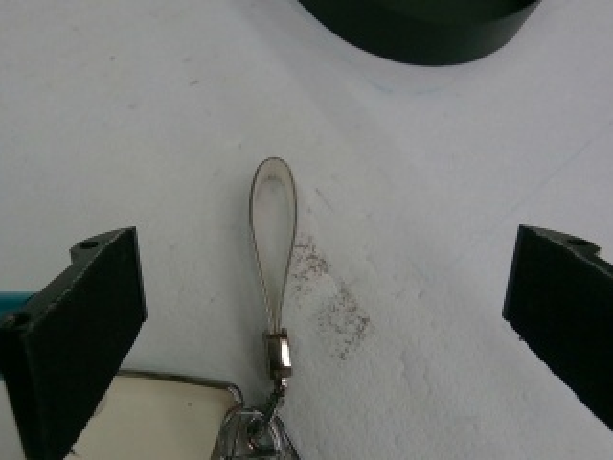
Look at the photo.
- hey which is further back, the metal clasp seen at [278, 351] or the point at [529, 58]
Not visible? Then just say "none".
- the point at [529, 58]
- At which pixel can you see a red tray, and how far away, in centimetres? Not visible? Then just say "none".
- none
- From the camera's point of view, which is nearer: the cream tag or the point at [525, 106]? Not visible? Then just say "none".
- the cream tag
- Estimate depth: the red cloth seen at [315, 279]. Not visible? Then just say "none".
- none
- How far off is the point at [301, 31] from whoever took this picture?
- 23.1 cm
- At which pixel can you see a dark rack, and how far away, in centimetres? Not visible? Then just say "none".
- none
